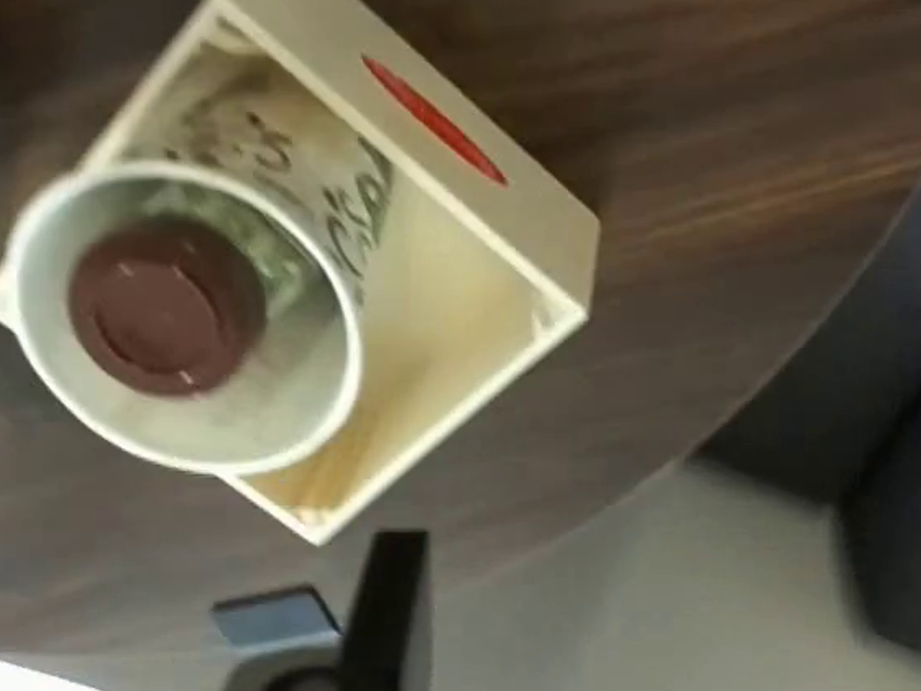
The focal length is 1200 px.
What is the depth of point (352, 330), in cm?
30.1
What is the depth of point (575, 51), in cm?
36.4
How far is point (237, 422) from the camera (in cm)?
32.2
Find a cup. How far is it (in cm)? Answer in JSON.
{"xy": [279, 401], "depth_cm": 32.4}
